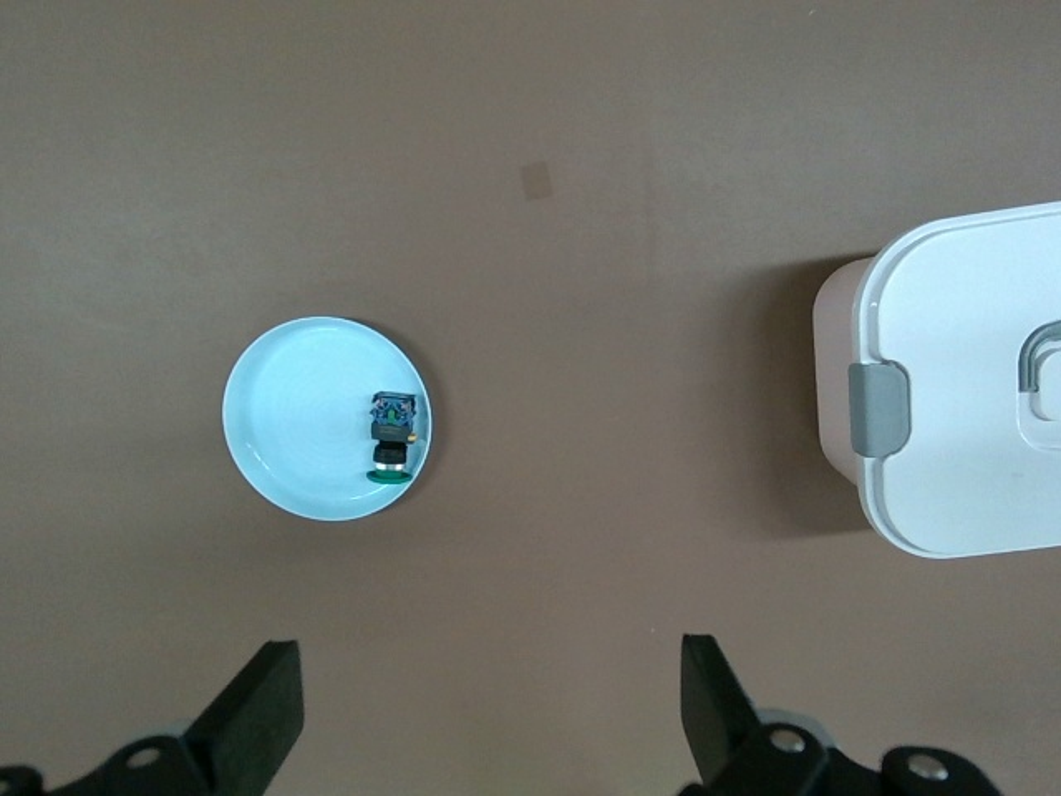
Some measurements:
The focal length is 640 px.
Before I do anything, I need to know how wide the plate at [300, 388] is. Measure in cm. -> Looks like 18.5 centimeters.
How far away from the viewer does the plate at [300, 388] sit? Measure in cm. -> It's roughly 57.9 centimeters from the lens.
